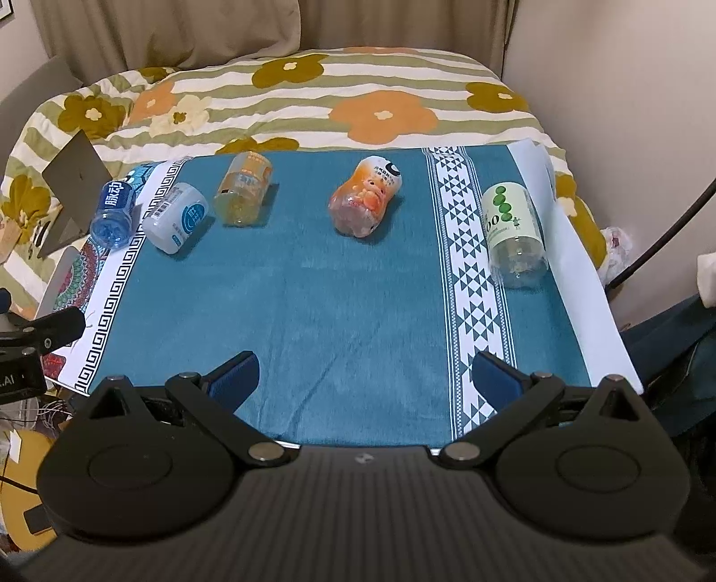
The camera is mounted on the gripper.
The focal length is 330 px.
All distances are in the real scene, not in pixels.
measured distance point (329, 188) to point (213, 110): 76.1 cm
the teal cloth at pixel (313, 305) depth value: 33.0 cm
